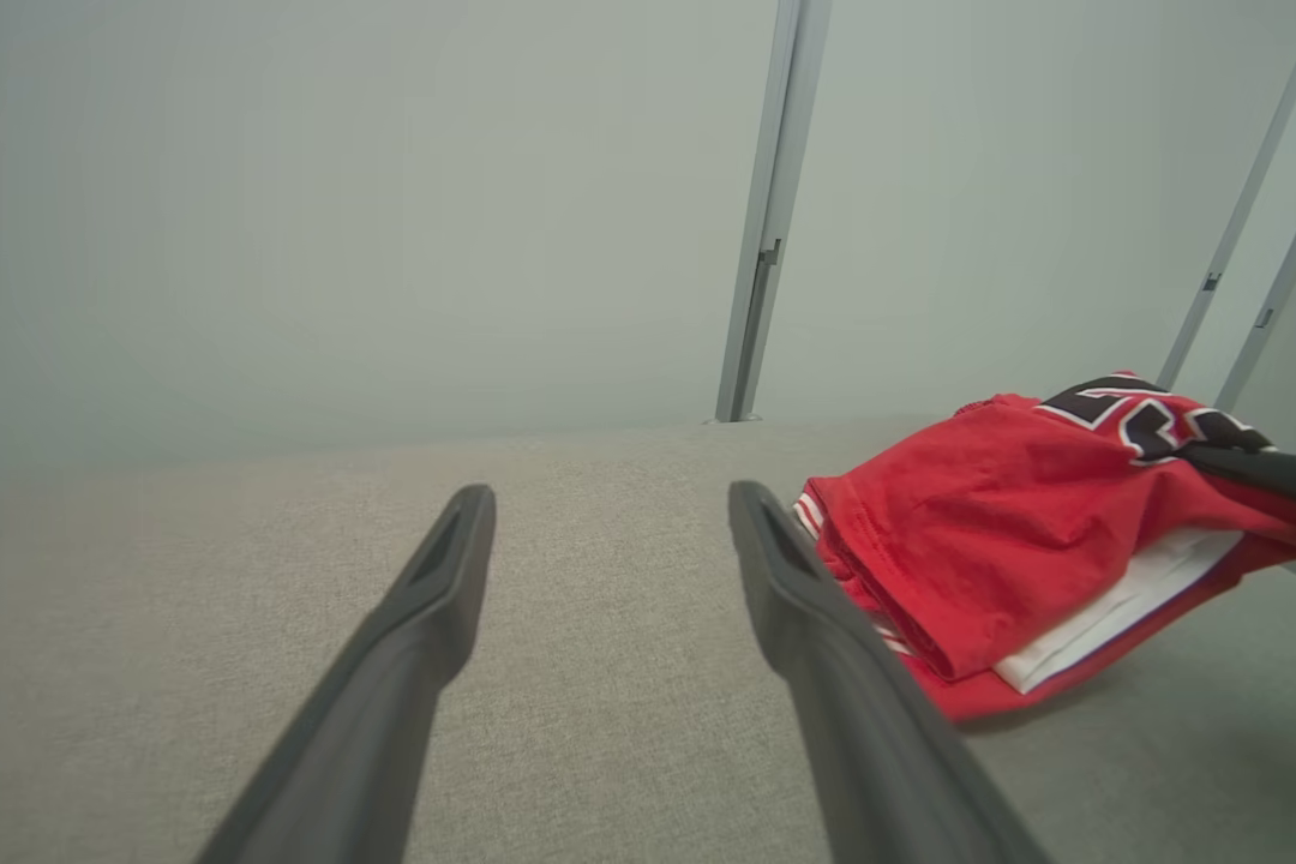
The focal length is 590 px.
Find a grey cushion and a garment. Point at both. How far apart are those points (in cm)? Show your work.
Grey cushion: at (107, 619), depth: about 26.2 cm
Garment: at (1030, 514), depth: about 26.1 cm
Difference across the image: about 42.4 cm
Depth difference = 26.2 - 26.1 = 0.1 cm
Total distance = sqrt(difference across the image^2 + depth difference^2) = sqrt(42.4^2 + 0.1^2) = 42.4 cm
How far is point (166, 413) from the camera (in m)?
0.633
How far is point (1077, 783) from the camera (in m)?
0.233
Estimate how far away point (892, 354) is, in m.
0.956
